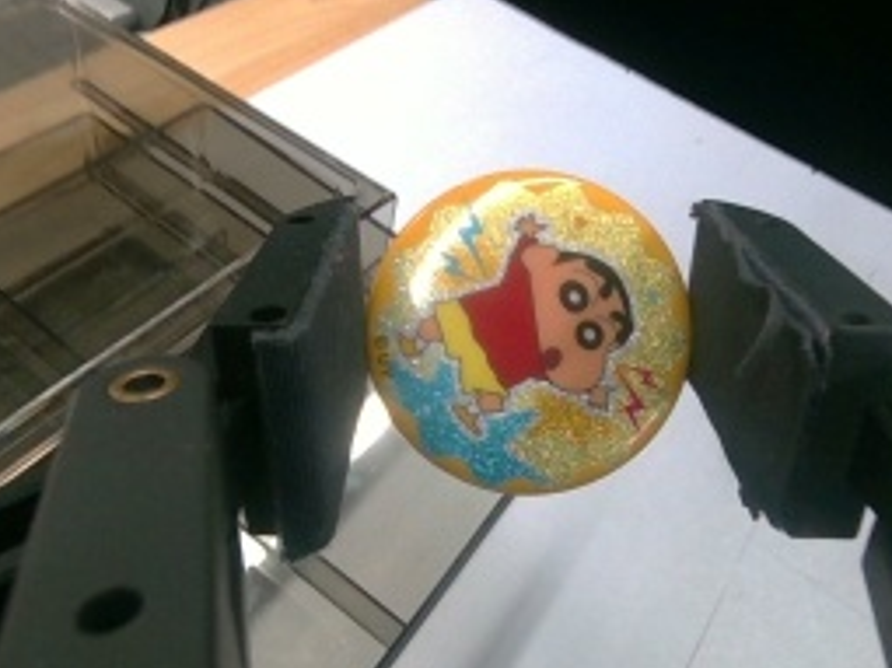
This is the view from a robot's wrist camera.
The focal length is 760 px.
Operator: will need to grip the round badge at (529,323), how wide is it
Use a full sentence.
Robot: The estimated width of the round badge at (529,323) is 40 mm.
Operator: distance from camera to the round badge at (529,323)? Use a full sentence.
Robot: In camera coordinates, the round badge at (529,323) has a depth of 93 mm.
